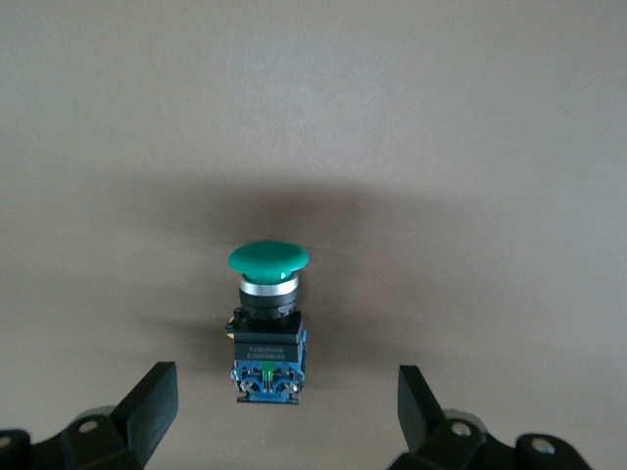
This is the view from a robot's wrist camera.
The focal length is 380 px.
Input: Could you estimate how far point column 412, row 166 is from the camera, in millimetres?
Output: 193 mm
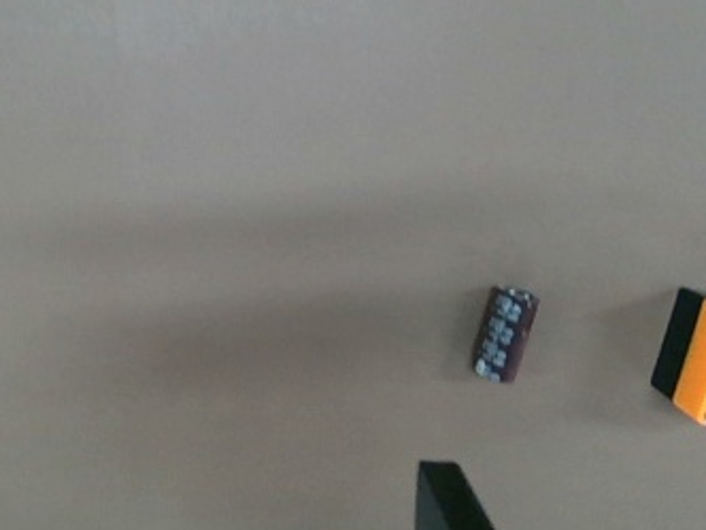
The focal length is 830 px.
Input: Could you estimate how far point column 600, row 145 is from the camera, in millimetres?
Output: 589 mm
